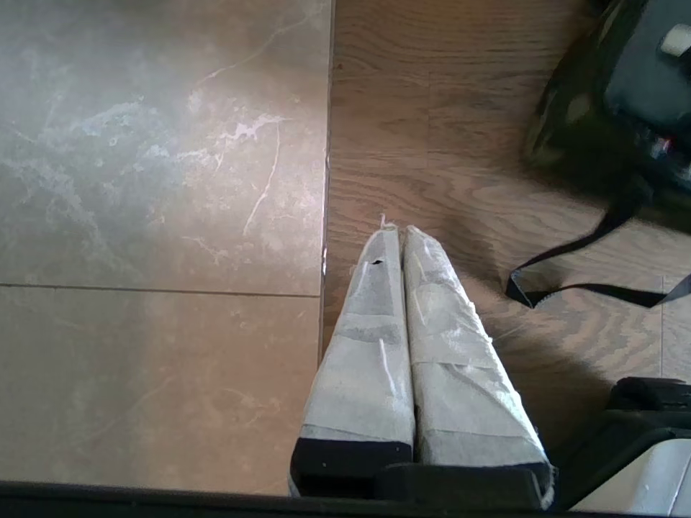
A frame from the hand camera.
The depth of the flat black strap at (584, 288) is 59.6 cm.
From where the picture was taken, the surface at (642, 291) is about 59.3 cm away.
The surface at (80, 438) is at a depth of 60.0 cm.
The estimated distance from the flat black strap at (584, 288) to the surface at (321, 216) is 35.6 cm.
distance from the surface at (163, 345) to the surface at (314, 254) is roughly 22.6 cm
